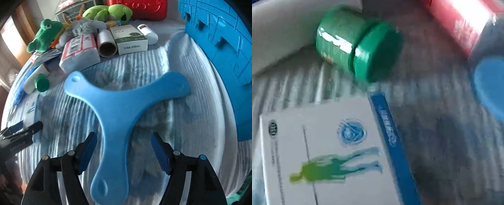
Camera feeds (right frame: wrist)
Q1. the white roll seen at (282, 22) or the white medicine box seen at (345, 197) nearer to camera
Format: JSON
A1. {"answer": "white medicine box"}

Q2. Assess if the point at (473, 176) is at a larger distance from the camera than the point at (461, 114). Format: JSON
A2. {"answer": false}

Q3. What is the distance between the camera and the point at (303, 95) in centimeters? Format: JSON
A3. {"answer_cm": 14.8}

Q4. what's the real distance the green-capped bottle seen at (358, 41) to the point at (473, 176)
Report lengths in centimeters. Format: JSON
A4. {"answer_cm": 10.3}

